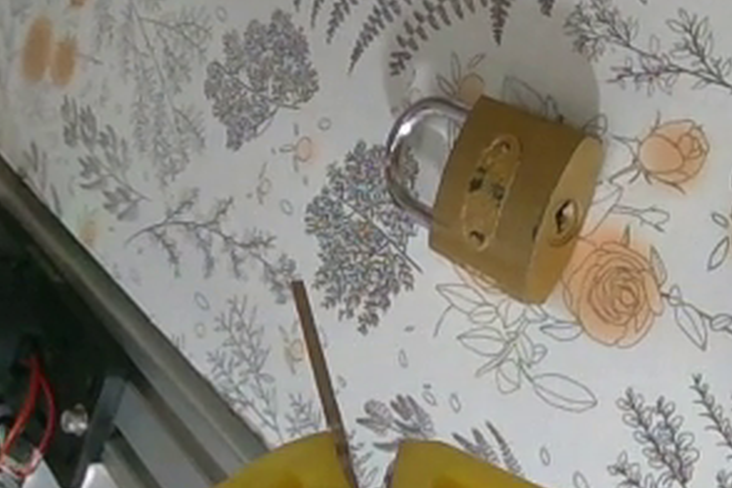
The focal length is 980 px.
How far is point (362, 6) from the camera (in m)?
0.346
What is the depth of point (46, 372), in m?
0.461
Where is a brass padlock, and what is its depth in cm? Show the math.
Pixel: (516, 187)
Edge pixels: (453, 260), (515, 107)
Apparent size = √((515 − 453)² + (260 − 107)²) = 165 px
Real size ≈ 4.6 cm
Distance from the camera = focal length × real size / apparent size = 980 × 4.6 / 165 = 27.3 cm
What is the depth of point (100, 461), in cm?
43.2
